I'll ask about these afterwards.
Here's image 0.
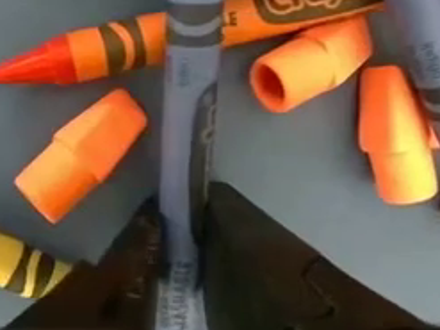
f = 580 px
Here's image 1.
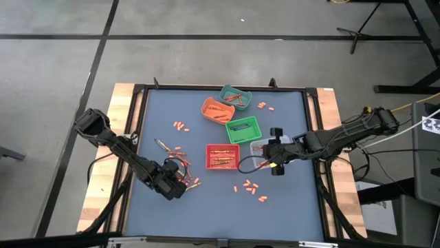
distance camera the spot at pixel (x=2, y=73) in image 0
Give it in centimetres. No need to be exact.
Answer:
9
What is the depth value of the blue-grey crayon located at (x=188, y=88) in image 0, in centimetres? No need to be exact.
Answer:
9
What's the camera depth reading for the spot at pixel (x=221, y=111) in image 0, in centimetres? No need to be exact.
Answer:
11
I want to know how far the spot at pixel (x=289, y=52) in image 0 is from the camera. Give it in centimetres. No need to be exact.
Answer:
10
